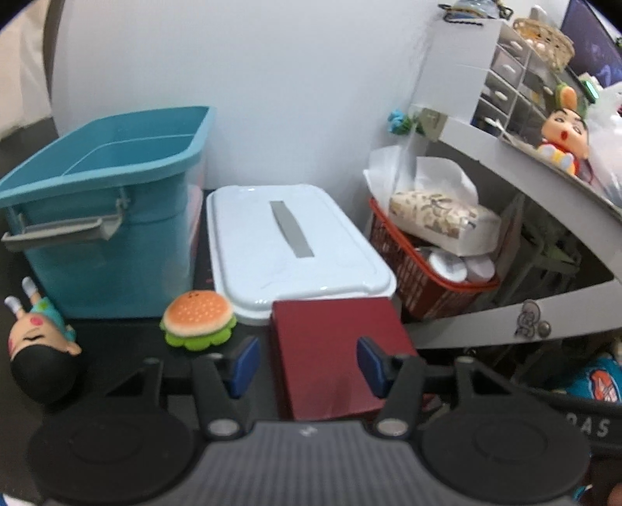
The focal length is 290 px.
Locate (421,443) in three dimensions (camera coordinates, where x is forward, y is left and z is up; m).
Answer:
(0.052, -0.025, -0.037)

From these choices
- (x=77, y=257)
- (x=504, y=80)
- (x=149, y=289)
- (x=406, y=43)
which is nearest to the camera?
(x=77, y=257)

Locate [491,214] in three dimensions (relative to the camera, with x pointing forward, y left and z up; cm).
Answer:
(29.2, -22.2, 7.3)

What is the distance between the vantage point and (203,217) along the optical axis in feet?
1.262

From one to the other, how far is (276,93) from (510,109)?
0.357m

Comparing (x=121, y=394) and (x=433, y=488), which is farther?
(x=121, y=394)

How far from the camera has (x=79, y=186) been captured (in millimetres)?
129

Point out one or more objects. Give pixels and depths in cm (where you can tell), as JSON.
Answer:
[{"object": "dark red flat box", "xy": [330, 350], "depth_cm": 20.5}, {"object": "white lidded box", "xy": [287, 245], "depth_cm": 33.2}, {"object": "teal bin", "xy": [105, 202], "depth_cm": 14.7}, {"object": "plush doll", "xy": [566, 136]}, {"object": "burger plush", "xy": [198, 324], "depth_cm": 21.3}, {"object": "red basket", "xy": [432, 280], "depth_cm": 30.6}]

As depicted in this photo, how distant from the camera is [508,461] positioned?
0.040 metres

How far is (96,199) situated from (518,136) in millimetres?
520

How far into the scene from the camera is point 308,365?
0.629 feet

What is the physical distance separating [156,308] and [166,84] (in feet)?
1.107

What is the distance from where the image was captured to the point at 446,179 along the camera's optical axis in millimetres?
323

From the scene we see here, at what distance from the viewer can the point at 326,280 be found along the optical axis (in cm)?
29.4

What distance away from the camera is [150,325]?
0.235 m

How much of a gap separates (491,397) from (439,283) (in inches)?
9.56

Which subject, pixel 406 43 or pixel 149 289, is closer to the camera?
pixel 149 289

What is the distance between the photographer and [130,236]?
0.175 m
